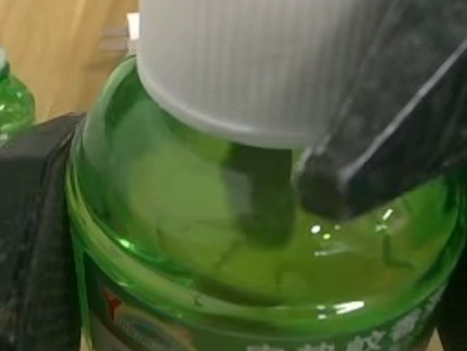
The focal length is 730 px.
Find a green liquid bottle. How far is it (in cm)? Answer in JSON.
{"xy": [261, 258], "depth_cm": 6.2}
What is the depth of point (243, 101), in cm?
5.8
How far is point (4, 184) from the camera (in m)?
0.07
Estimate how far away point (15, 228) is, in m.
0.07
